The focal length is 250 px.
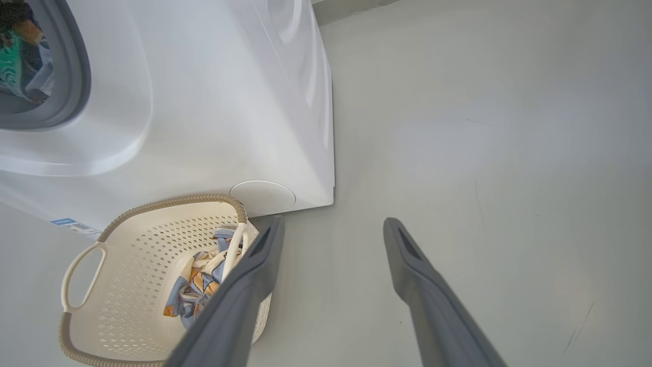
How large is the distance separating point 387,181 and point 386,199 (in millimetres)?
37

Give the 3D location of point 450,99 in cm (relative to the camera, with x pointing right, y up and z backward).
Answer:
(26.1, 17.9, -52.4)

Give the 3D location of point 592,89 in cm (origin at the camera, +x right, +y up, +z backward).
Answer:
(49.3, 17.7, -43.9)

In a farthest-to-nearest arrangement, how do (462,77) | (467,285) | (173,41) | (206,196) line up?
(462,77), (206,196), (467,285), (173,41)

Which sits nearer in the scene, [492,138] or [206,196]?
[206,196]

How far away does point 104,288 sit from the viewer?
15.55 inches

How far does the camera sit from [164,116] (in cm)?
27.5

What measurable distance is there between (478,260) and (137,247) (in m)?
0.570

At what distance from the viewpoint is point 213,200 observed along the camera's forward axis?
1.251ft

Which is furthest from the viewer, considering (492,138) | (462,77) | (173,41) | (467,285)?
(462,77)

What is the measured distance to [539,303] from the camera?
1.002ft

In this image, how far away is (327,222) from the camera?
45.5 centimetres

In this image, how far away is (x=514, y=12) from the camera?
24.20 inches

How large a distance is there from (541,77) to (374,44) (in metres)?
0.417

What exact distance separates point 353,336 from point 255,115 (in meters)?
0.319

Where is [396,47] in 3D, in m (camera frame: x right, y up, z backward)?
(0.191, 0.377, -0.678)

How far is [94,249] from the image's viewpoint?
39.2 cm

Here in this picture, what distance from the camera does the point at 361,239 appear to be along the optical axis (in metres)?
0.418

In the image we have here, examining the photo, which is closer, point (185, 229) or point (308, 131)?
point (308, 131)

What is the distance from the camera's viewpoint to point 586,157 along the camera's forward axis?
38.1 centimetres

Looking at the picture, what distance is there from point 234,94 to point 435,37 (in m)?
0.624

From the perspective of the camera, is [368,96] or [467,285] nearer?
[467,285]

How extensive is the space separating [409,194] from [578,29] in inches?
22.21
